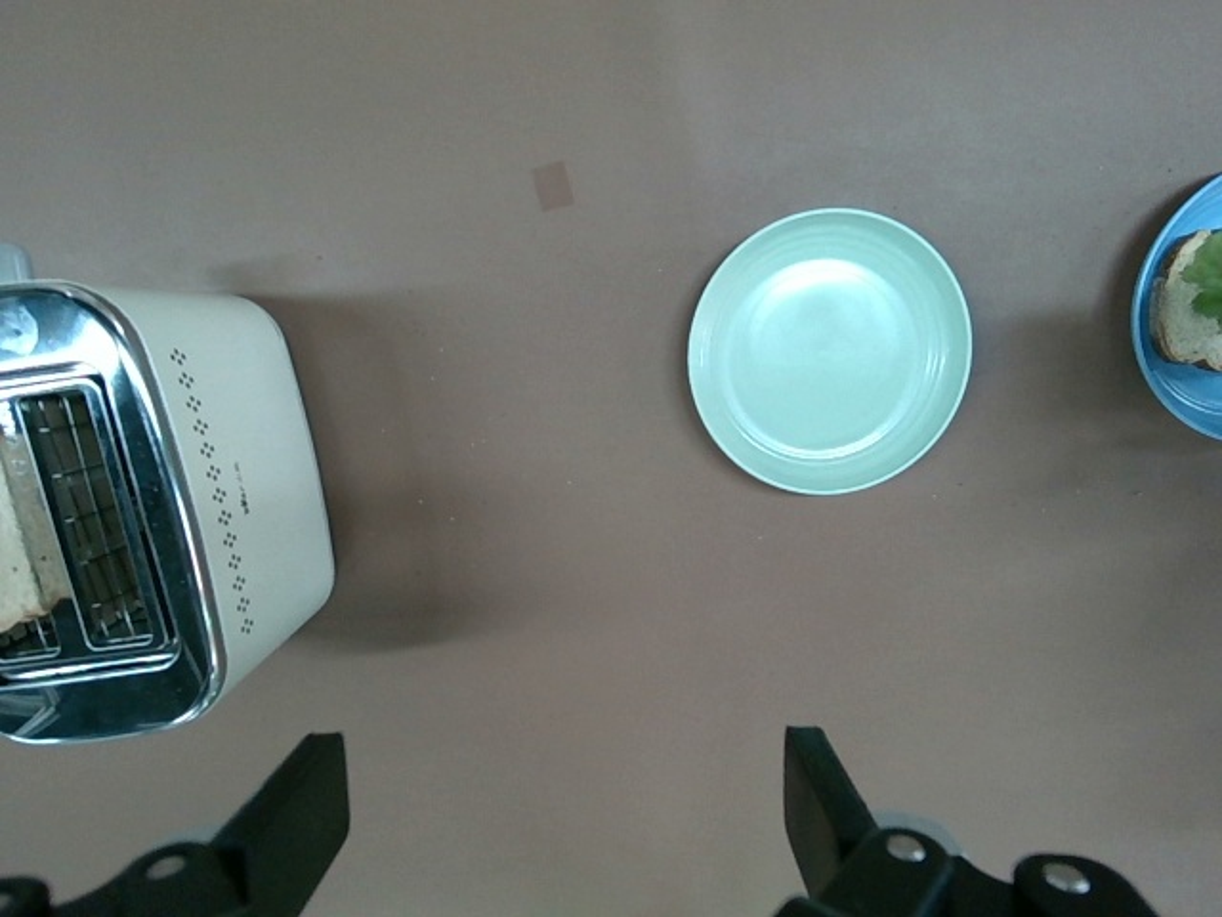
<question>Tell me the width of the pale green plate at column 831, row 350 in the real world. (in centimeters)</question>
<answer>about 20.0 centimeters</answer>
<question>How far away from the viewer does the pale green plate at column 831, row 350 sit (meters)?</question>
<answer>about 0.532 meters</answer>
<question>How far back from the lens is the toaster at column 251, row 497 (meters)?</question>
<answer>about 0.446 meters</answer>
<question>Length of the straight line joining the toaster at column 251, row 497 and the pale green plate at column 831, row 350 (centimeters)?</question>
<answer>about 39.9 centimeters</answer>
